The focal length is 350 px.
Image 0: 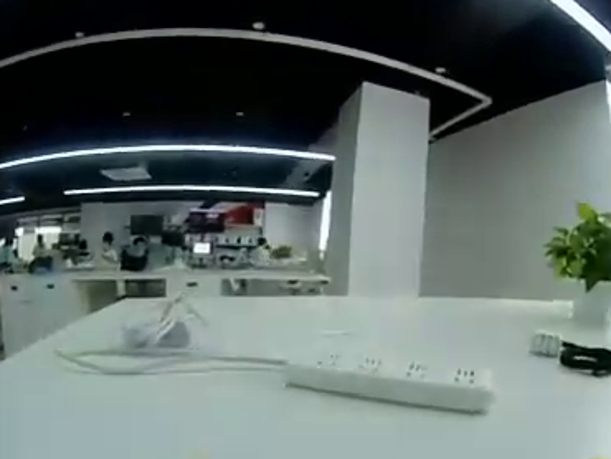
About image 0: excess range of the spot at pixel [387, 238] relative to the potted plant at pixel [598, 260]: 2.61 metres
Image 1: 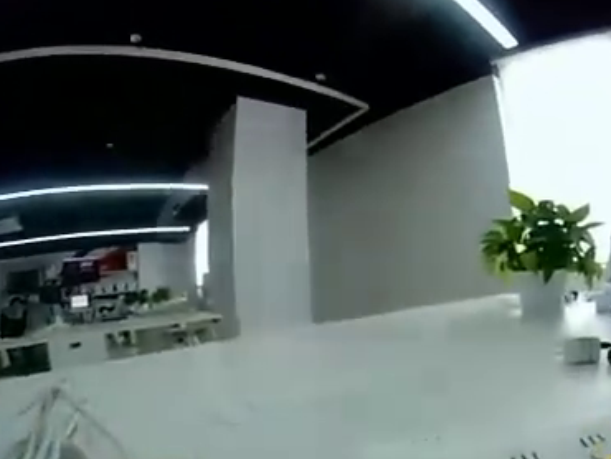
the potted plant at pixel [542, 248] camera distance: 0.79 metres
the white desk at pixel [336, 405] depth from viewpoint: 0.33 metres
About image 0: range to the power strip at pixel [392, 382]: 0.28 metres
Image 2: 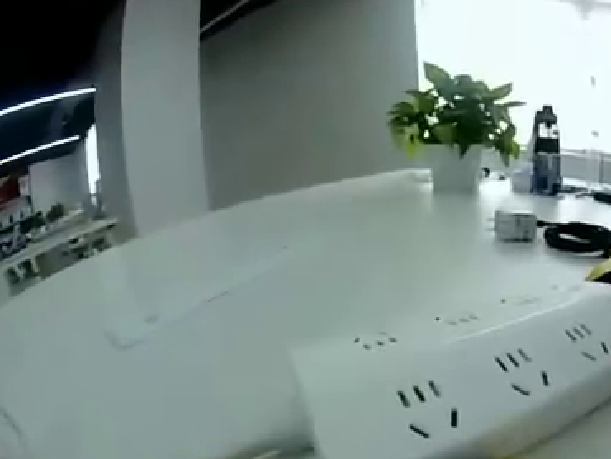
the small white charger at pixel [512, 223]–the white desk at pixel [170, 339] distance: 0.39 metres
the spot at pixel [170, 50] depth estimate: 2.67 metres
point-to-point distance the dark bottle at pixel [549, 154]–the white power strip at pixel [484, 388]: 0.86 metres
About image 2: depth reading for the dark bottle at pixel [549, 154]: 0.72 metres
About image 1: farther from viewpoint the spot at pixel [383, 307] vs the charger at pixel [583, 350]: the spot at pixel [383, 307]
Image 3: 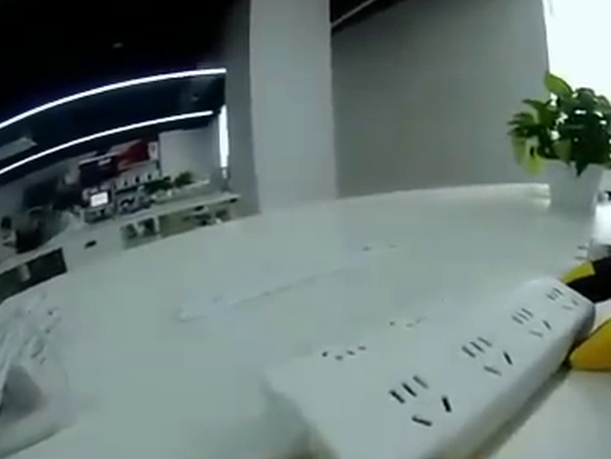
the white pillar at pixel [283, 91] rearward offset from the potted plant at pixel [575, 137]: 2.28 metres
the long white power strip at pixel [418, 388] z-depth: 0.11 metres
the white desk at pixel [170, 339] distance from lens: 0.26 metres
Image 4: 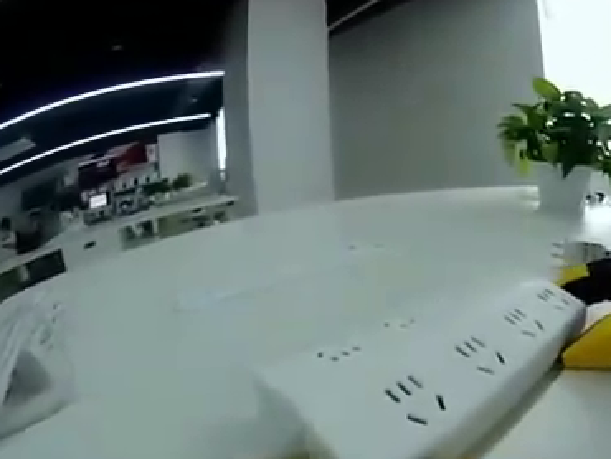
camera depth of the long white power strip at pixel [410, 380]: 0.12 metres
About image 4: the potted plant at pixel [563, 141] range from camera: 0.68 metres
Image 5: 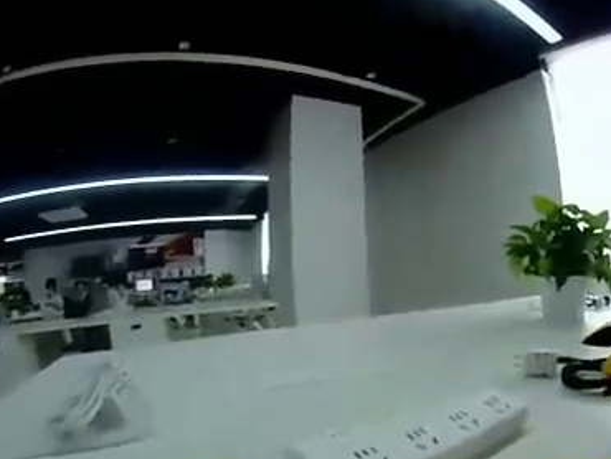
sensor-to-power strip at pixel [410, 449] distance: 0.20 metres
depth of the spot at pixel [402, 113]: 3.45 metres
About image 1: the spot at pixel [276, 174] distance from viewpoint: 3.32 metres
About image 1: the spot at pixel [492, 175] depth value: 2.36 metres
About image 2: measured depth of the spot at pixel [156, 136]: 2.74 metres
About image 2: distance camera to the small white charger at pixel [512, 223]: 0.37 metres
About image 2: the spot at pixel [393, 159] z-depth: 2.52 metres
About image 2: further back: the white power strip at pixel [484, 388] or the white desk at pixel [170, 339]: the white desk
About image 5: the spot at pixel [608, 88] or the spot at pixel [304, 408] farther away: the spot at pixel [608, 88]
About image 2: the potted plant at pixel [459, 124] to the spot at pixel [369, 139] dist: 1.82 metres
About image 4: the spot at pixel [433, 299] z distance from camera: 0.28 metres
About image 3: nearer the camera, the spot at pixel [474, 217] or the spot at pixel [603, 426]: the spot at pixel [603, 426]
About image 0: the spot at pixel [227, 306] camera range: 0.85 metres
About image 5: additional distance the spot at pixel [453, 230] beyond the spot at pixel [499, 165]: 0.43 metres
